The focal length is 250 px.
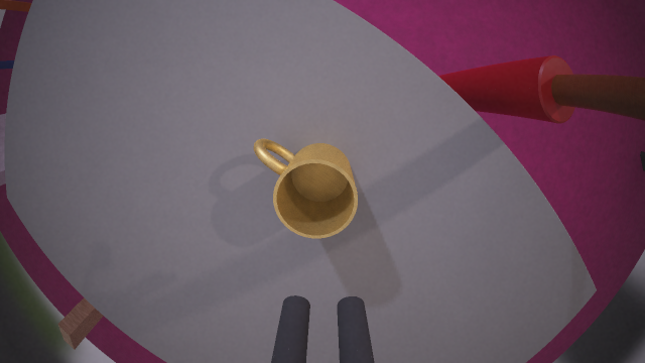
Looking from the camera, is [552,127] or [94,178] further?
[552,127]

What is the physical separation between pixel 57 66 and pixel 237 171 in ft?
1.372

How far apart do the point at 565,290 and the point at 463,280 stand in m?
0.328

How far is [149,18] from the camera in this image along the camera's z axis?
0.739 ft

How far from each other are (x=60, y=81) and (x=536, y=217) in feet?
2.644

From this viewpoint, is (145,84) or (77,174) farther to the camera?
(77,174)

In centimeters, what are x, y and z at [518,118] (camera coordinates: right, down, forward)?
(108.2, -34.8, 108.5)

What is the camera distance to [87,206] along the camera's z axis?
0.313 meters

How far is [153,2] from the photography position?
8.60 inches

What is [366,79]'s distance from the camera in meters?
0.246

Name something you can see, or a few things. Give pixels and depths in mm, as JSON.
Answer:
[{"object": "mug", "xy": [311, 188], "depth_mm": 279}]

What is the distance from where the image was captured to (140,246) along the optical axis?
326 millimetres

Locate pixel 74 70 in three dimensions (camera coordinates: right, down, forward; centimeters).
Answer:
(-40.3, -18.1, 24.2)

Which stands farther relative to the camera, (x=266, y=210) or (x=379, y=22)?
(x=379, y=22)

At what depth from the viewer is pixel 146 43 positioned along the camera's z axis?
0.236 meters

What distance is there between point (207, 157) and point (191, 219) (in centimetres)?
9.0

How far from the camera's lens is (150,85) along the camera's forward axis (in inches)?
9.94

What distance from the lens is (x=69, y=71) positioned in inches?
9.53
